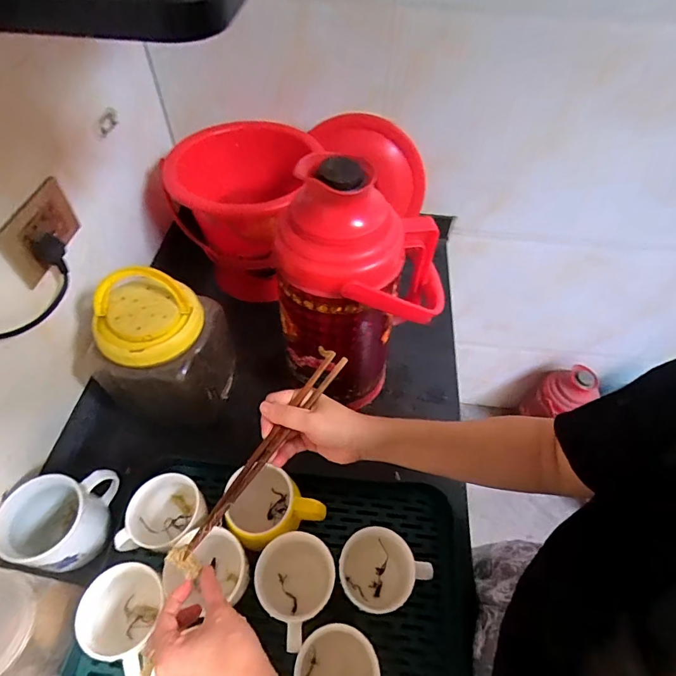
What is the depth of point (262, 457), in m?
0.398
